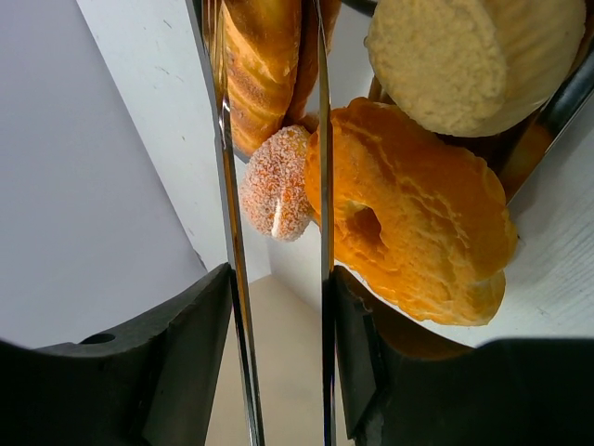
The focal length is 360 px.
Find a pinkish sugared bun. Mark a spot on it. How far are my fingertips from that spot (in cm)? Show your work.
Where the fingertips would meet: at (281, 269), depth ≈ 14.9 cm
Pinkish sugared bun: at (273, 200), depth ≈ 26.8 cm
Forward = object depth − fingertip depth = 26.8 − 14.9 = 11.9 cm
Right of the fingertips ≈ -1.1 cm
Down from the fingertips ≈ -3.7 cm
Straight-line distance = √(forward² + right² + down²) = √(11.9² + (-1.1)² + (-3.7)²) = 12.5 cm
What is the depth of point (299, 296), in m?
0.550
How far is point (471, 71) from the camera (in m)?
0.114
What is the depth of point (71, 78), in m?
0.573
